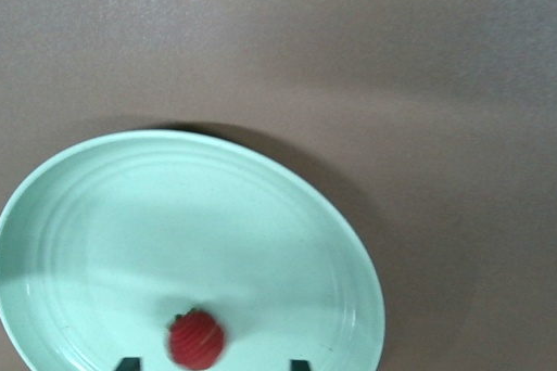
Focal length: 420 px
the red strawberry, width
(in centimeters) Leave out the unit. 3.0
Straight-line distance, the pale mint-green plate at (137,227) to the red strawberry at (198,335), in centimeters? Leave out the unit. 6.6
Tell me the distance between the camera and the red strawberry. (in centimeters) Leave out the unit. 22.4
